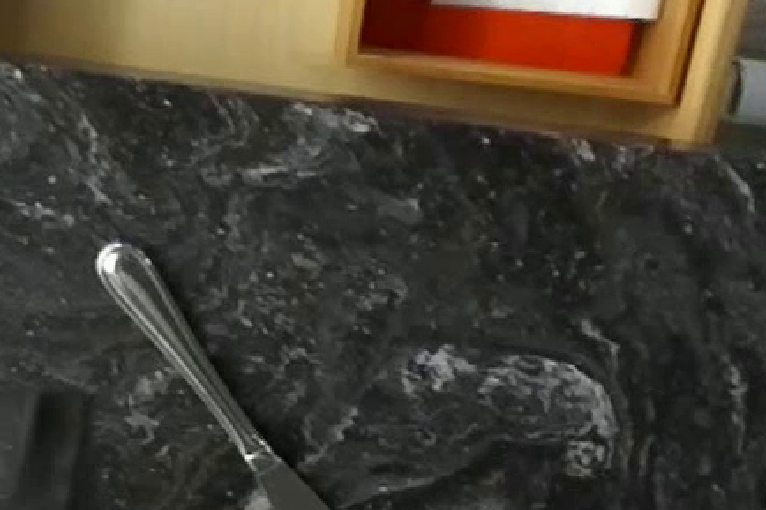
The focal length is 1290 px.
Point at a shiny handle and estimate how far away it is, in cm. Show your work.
Location: (129, 276)
Edge pixels: (108, 246), (255, 466)
Span in the image = √((255 − 108)² + (466 − 246)²) = 265 px
True span ≈ 11.1 cm
Distance from the camera = focal length × true span / span in the image = 1290 × 11.1 / 265 = 54.0 cm
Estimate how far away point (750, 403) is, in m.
0.535
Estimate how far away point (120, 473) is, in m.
0.552
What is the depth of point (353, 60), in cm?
58.6
